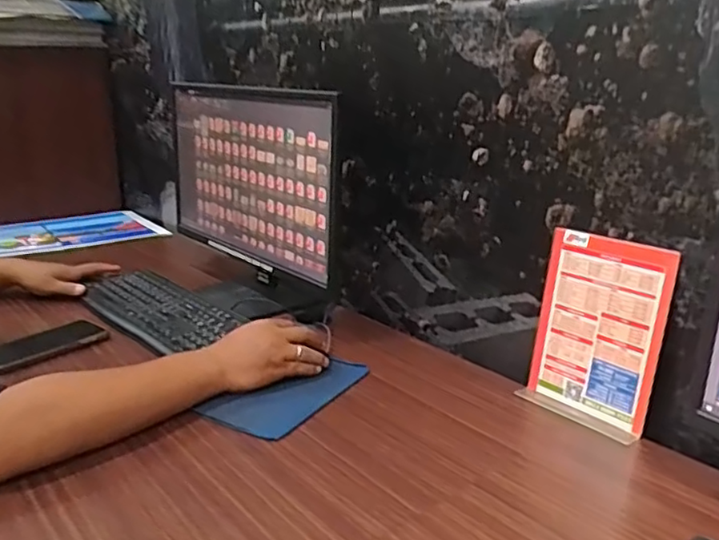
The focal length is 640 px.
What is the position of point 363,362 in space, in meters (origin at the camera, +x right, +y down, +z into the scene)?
(0.005, 0.128, 0.877)

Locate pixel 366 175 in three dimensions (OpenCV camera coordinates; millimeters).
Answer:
(11, -155, 1040)

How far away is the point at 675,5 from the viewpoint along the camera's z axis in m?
0.631

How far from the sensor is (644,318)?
69.7 centimetres

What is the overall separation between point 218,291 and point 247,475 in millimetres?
550

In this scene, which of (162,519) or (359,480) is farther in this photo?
(359,480)

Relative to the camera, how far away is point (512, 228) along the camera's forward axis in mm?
835

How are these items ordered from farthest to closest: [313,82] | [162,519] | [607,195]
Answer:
[313,82] → [607,195] → [162,519]

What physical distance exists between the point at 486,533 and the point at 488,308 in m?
0.377

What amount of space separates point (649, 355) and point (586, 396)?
0.313 ft

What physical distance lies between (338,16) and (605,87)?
49.9cm

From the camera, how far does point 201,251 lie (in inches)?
64.66

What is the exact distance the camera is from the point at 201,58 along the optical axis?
1.410 meters

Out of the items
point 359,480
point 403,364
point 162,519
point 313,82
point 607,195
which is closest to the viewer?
point 162,519

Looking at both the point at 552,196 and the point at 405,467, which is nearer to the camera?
the point at 405,467

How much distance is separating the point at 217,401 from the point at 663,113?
58.7cm

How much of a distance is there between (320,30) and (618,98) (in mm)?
552

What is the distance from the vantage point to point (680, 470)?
2.166ft

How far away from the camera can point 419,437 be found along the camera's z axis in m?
0.701

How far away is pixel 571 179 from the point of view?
0.753 metres

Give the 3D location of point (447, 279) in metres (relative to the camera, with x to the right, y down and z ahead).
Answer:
(0.130, 0.014, 0.943)

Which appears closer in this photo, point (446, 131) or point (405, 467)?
point (405, 467)

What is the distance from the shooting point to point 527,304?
84.3cm
